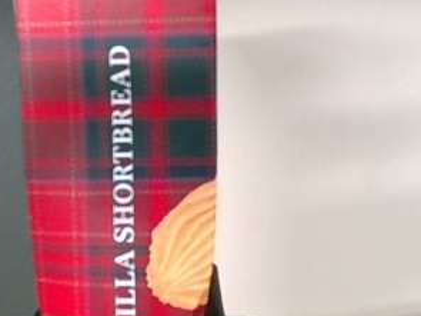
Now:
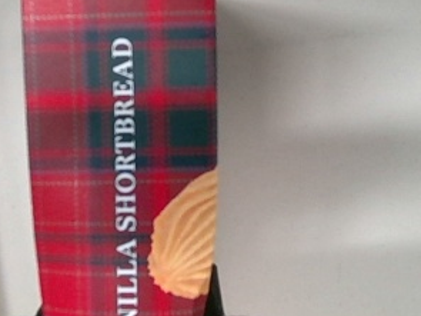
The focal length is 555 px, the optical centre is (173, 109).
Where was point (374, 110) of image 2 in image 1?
[300, 39]
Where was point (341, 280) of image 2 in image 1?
[277, 149]
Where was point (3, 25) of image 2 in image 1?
out of view
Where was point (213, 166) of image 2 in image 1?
moved
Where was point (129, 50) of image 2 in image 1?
moved
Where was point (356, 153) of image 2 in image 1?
[287, 67]
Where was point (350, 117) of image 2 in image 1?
[284, 44]
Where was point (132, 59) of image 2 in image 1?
moved
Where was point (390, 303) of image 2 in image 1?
[308, 164]
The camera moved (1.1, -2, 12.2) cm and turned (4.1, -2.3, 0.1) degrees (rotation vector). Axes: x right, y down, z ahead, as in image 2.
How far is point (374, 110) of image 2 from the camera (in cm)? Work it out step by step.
Same point in image 1: (300, 39)
Lens distortion: small
With the camera's turn undone = (300, 39) rotated by (-4.1, 2.3, -0.1) degrees = (323, 78)
Shift in x = 323 - 374 = -51 px
Pixels from centre = 323 - 173 = 150 px
Depth = (focal length · move right - pixels from centre · move ahead) / shift = (555 · 1.1 - 150 · 12.2) / (-51) = (610.5 - 1830) / (-51) = -1219.5 / (-51) = 23.9 cm
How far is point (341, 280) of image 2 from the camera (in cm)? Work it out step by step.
Same point in image 1: (277, 149)
Lens distortion: small
With the camera's turn undone = (277, 149) rotated by (-4.1, 2.3, -0.1) degrees = (301, 190)
Shift in y = 190 - 280 = -90 px
Pixels from centre = 190 - 109 = 81 px
Depth = (focal length · move down - pixels from centre · move ahead) / shift = (555 · (-2) - 81 · 12.2) / (-90) = (-1110 - 988.2) / (-90) = -2098.2 / (-90) = 23.3 cm
